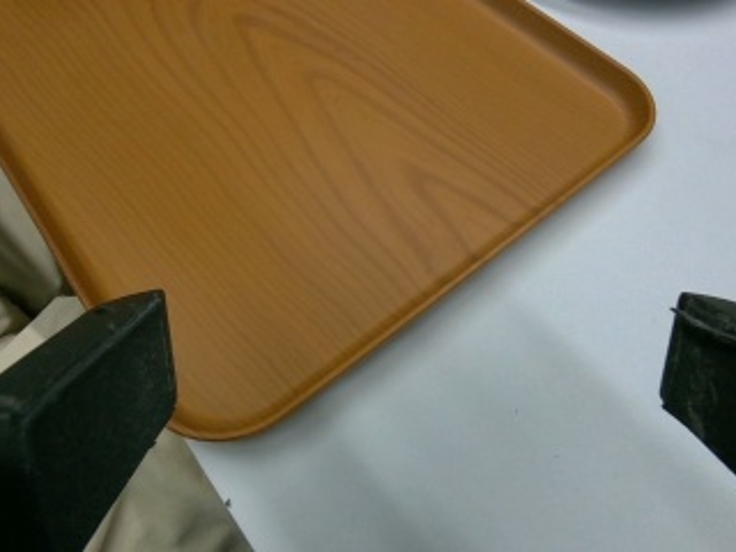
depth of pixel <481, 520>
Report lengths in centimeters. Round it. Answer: 16 cm.
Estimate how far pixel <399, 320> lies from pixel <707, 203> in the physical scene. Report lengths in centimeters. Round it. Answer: 15 cm.
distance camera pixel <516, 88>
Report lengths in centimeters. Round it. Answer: 26 cm.
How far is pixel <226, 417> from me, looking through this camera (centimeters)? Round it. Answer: 17 cm.
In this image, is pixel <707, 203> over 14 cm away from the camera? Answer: Yes.
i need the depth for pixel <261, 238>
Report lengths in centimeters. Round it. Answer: 21 cm.
